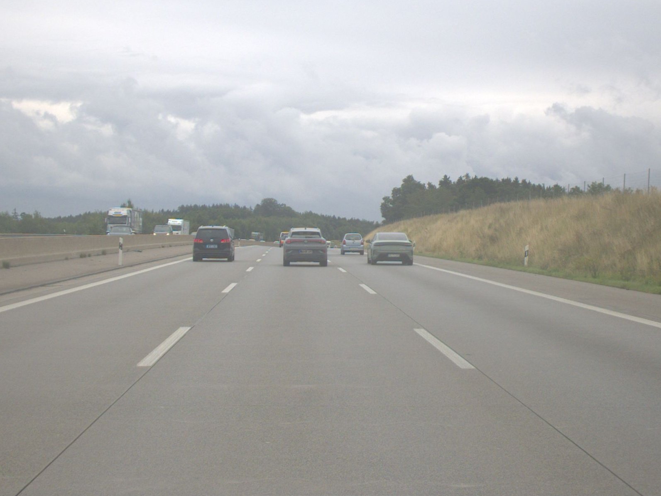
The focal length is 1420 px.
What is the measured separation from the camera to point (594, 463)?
934 cm

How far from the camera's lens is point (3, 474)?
8.67m

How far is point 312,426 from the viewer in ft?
35.6

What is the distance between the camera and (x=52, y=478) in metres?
8.59

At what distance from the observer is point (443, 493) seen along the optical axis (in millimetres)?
8331

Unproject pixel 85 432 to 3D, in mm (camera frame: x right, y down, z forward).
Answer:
(-1815, 1357, 10517)

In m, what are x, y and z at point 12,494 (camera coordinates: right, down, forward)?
(-1.81, 1.39, 8.09)

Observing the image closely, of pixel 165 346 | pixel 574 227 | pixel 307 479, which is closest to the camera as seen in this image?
pixel 307 479

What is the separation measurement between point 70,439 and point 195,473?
1776 mm

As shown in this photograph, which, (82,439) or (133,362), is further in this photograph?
(133,362)

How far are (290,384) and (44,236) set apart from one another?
35595 mm

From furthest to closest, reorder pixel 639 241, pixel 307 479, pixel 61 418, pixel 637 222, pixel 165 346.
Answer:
pixel 637 222 → pixel 639 241 → pixel 165 346 → pixel 61 418 → pixel 307 479

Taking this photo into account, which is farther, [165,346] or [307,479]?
[165,346]

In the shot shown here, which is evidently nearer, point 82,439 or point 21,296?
point 82,439

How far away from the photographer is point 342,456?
966cm

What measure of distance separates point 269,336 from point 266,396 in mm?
7089

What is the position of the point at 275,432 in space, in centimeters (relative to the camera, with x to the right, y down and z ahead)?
(-41, 136, 1059)

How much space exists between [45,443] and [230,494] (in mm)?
2275

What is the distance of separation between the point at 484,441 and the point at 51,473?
3.22 metres

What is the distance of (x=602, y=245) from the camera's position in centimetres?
6304

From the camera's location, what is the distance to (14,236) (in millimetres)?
43190

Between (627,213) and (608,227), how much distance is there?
43.3 inches

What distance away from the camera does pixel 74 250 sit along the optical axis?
53709 millimetres
